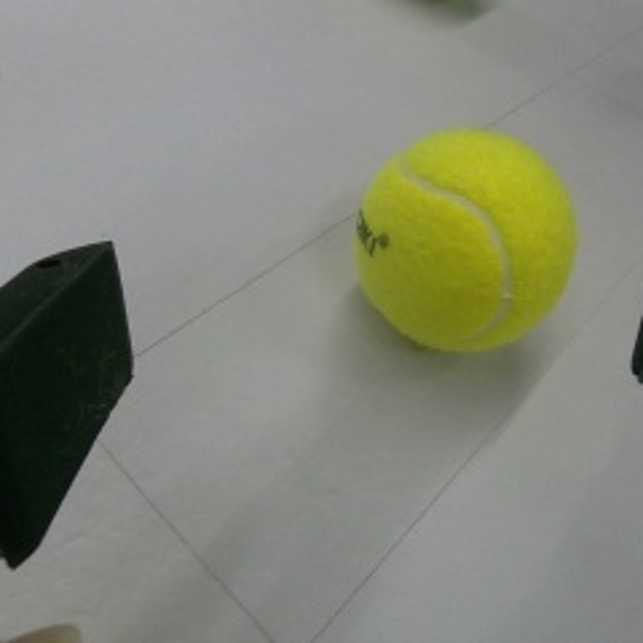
| the tennis ball depth value (m) | 0.15 |
| the tennis ball width (real) (m) | 0.06 |
